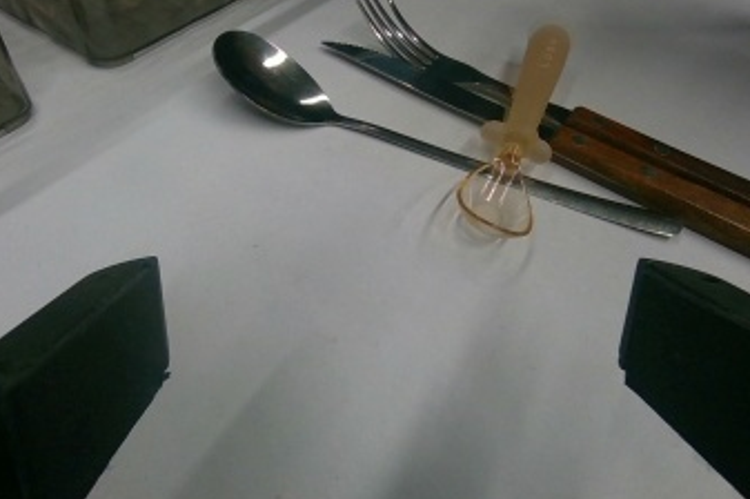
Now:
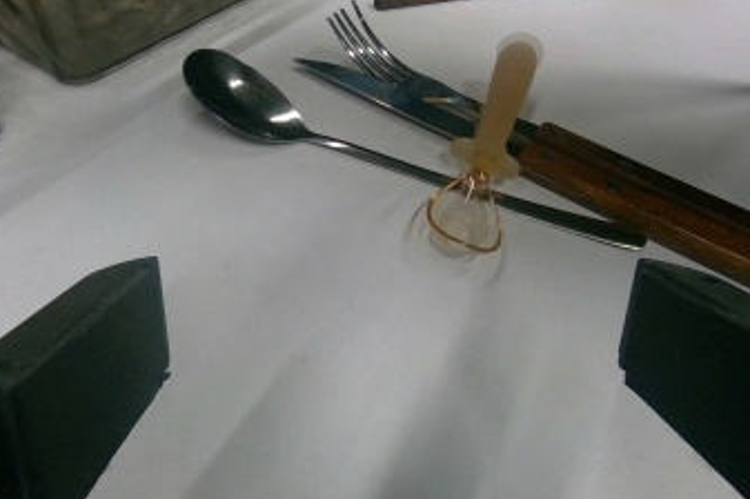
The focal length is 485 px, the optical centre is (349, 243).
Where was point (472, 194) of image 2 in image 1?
[503, 179]
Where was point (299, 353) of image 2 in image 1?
[327, 333]
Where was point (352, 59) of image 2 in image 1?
[380, 41]
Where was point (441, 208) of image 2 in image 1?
[471, 192]
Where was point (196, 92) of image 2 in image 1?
[226, 74]
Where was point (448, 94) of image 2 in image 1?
[478, 78]
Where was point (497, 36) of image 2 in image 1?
[527, 19]
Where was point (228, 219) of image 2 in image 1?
[256, 200]
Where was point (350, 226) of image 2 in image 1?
[378, 209]
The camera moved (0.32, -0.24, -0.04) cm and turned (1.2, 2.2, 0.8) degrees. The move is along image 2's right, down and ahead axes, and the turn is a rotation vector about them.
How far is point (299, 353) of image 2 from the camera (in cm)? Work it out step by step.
Same point in image 1: (327, 333)
Lens distortion: small
With the camera's turn undone = (327, 333) rotated by (-1.2, -2.2, -0.8) degrees = (310, 344)
Shift in x = 310 − 299 = 11 px
Pixels from centre = 310 − 349 = -39 px
Depth = (focal length × move right − pixels from centre × move ahead) / shift = (485 × 0.32 − (-39) × (-0.04)) / 11 = (155.2 − 1.56) / 11 = 153.64 / 11 = 14.0 cm
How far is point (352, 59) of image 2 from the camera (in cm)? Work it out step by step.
Same point in image 1: (380, 41)
Lens distortion: small
With the camera's turn undone = (380, 41) rotated by (-1.2, -2.2, -0.8) degrees = (358, 53)
Shift in x = 358 − 352 = 6 px, too small to triangulate
Depth by eye ≈ 23.5 cm
